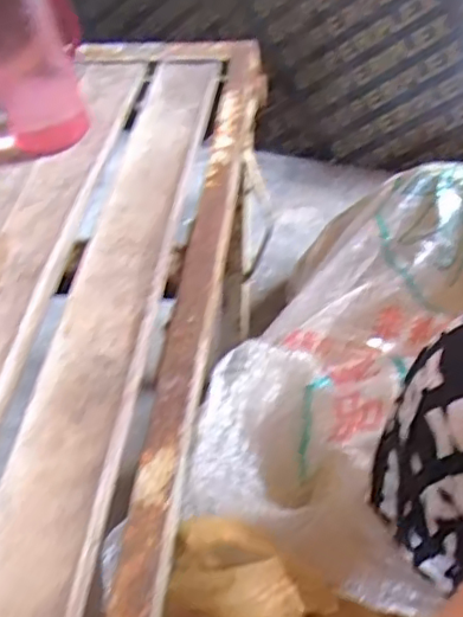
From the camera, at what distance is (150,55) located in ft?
2.172

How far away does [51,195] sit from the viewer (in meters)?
0.516

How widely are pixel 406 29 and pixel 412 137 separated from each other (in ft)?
0.607

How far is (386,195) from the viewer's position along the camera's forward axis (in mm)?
782

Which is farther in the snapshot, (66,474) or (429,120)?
(429,120)

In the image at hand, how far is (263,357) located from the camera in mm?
643

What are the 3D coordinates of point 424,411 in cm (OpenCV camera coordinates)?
(10.3, 5.5, 35.4)

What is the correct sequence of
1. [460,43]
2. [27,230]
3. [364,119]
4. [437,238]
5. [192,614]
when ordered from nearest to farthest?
[192,614], [27,230], [437,238], [460,43], [364,119]

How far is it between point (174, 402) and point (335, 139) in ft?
3.093

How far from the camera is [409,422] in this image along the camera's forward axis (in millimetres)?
374

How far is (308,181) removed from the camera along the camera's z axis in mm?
1200

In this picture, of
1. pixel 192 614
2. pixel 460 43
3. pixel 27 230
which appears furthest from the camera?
pixel 460 43

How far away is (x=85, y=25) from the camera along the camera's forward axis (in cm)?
131.3

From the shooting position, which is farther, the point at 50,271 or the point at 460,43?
the point at 460,43

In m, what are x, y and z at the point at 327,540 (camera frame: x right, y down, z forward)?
(0.065, 0.156, 0.449)

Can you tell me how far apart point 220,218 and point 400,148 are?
31.65 inches

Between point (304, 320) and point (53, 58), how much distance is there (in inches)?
14.75

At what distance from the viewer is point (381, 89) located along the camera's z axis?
44.97 inches

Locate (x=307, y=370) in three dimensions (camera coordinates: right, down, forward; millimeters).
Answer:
(70, 57, 617)

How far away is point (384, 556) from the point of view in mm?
430

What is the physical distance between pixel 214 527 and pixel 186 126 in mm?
341

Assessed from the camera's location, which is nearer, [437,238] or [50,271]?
[50,271]

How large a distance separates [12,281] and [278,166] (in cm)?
86.6
